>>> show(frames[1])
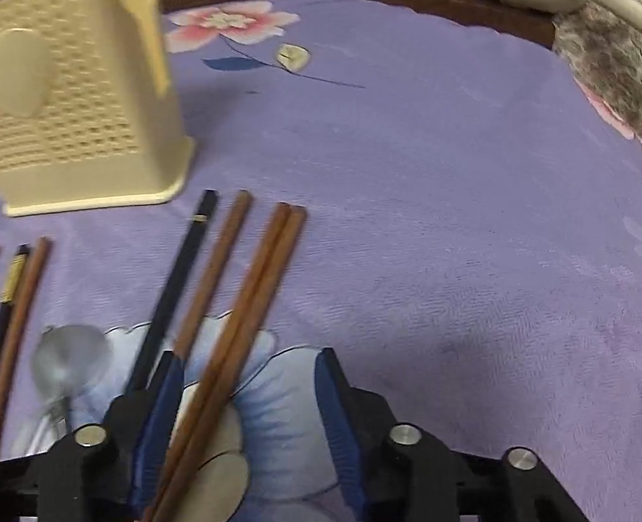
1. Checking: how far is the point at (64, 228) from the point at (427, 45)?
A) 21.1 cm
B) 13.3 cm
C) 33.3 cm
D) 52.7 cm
C
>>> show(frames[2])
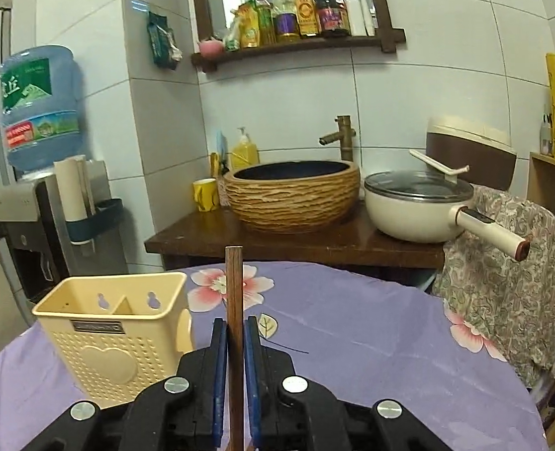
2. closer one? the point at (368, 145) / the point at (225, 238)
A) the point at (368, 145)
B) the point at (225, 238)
B
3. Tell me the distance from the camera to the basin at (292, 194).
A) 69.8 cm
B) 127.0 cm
A
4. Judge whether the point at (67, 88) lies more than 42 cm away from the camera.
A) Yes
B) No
A
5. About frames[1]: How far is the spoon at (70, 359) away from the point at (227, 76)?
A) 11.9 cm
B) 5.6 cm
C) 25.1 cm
C
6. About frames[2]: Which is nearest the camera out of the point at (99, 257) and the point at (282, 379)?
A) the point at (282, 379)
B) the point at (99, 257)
A
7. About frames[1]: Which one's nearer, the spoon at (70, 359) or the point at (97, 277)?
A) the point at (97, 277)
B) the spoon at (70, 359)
B
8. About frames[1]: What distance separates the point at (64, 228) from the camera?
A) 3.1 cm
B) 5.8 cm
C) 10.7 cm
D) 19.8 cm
D
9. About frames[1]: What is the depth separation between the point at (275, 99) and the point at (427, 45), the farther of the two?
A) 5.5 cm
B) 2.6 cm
A
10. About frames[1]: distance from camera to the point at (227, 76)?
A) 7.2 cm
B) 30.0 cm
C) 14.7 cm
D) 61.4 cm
B
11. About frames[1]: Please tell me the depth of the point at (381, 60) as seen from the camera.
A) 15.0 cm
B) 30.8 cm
B
